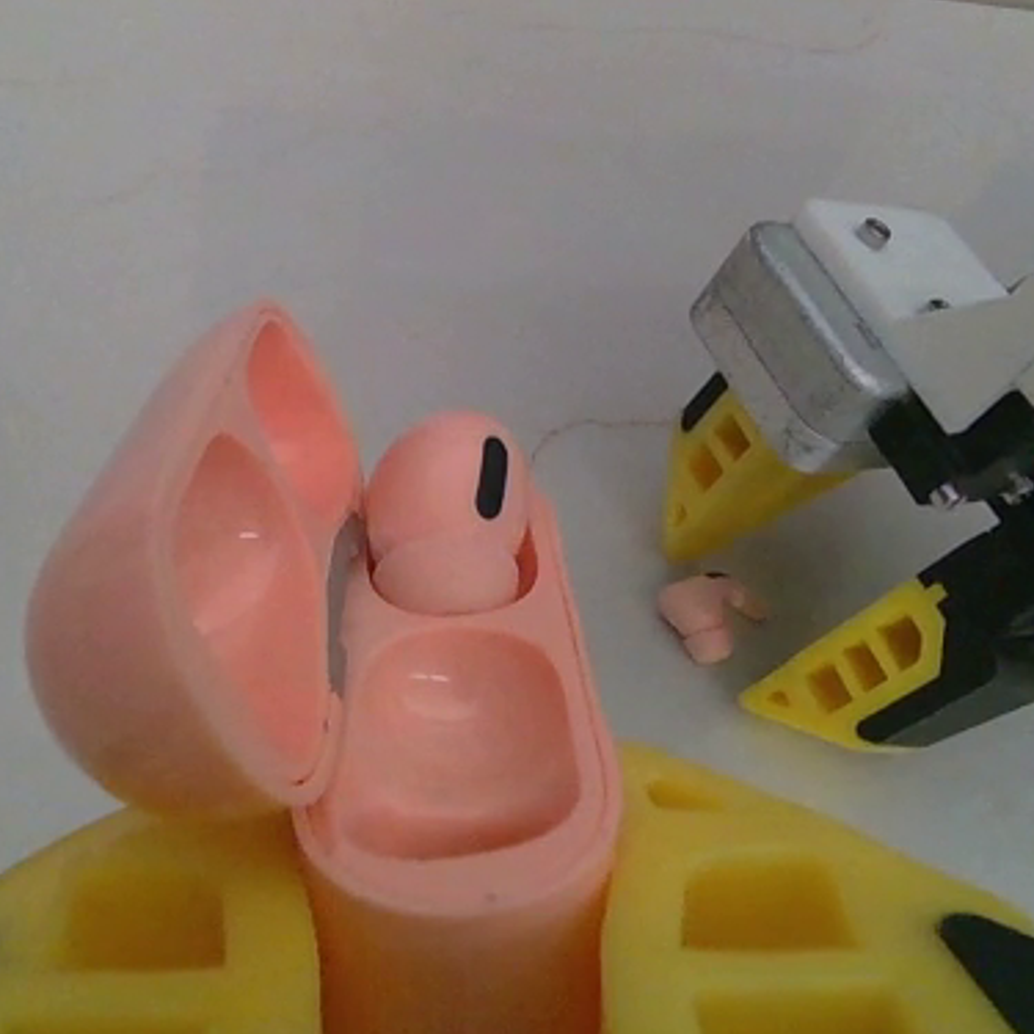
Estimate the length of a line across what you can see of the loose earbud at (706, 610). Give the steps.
Actual size ≈ 1.8 cm
Edges: (680, 583), (732, 636)
Apparent size = √((732 − 680)² + (636 − 583)²) = 74 px
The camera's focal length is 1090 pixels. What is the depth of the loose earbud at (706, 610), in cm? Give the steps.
Distance from the camera = focal length × actual size / apparent size = 1090 × 1.8 / 74 = 26.5 cm
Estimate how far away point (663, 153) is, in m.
0.425
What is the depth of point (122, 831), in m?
0.074
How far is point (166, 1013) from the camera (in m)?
0.057
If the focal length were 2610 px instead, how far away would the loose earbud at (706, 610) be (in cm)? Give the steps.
Distance from the camera = focal length × actual size / apparent size = 2610 × 1.8 / 74 = 63.5 cm
